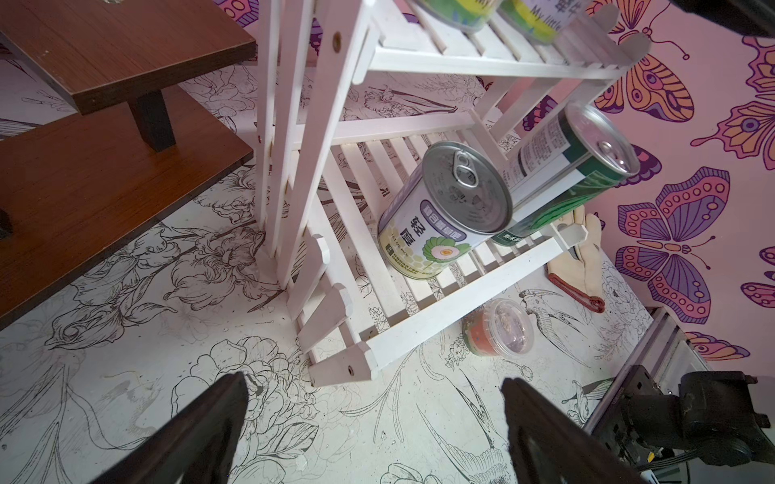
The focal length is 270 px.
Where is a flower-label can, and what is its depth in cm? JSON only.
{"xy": [450, 207], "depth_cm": 17.6}
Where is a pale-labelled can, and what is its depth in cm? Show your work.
Position in the image: (574, 158)
Opposite edges: (529, 136), (572, 210)
Span in pixels = sqrt((572 - 529)^2 + (210 - 136)^2) = 86 px
Real span ≈ 7.1 cm
Depth = focal length * real span / span in pixels = 270 * 7.1 / 86 = 22.3 cm
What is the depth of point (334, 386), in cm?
29.8
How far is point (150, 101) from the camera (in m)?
0.278
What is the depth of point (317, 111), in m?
0.131
